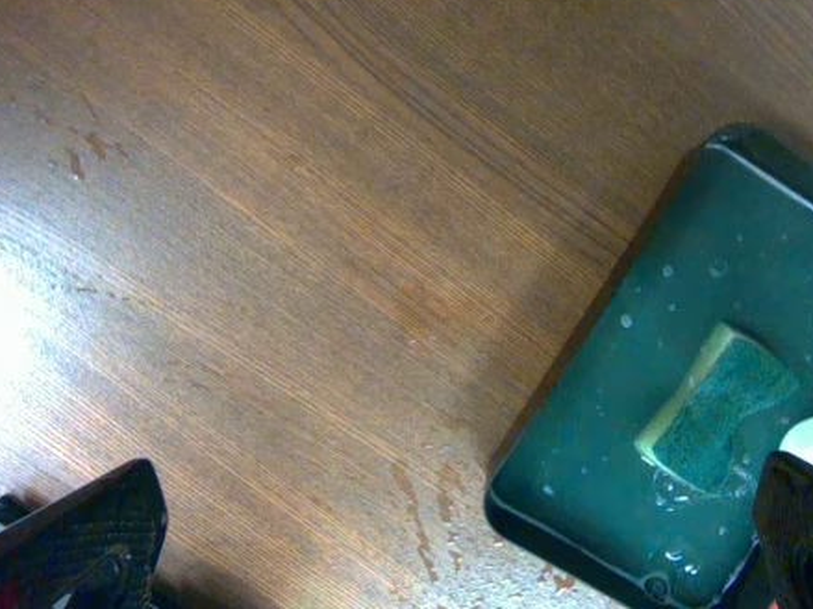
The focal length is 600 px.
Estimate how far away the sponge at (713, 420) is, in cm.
35.8
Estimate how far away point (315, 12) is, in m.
0.35
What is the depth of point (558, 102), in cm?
36.1
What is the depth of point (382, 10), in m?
0.35
